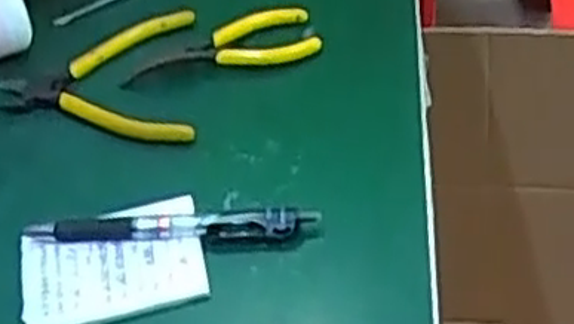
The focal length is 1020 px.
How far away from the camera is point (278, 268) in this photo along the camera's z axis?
507mm

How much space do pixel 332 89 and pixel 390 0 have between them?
75 millimetres

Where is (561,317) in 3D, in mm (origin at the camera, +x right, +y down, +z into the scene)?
(330, 187, 1211)

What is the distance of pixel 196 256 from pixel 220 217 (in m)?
0.02

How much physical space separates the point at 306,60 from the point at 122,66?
0.11m

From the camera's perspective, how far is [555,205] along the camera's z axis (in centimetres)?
110.1

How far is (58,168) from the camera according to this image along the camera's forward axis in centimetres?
58.1

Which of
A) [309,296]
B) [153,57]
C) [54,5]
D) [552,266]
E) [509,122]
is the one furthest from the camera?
[552,266]

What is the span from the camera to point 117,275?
512 millimetres

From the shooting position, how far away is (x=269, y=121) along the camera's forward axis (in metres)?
0.58

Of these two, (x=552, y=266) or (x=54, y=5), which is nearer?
(x=54, y=5)

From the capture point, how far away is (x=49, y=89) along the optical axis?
611 millimetres

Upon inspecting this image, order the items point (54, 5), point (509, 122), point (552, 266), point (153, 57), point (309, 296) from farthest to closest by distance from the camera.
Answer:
point (552, 266), point (509, 122), point (54, 5), point (153, 57), point (309, 296)

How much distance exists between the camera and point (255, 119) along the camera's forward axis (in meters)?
0.58

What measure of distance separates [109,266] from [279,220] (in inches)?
3.40

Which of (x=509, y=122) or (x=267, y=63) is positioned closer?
(x=267, y=63)

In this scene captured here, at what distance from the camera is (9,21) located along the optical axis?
24.58 inches

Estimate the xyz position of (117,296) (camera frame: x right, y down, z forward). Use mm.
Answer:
(-80, 64, 503)

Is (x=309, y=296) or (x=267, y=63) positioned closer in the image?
(x=309, y=296)

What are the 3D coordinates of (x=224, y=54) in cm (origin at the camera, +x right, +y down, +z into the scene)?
(-3.7, -6.4, 61.2)

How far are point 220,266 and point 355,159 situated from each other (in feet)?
0.30

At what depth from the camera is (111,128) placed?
588 mm

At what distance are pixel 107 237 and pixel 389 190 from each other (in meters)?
0.14
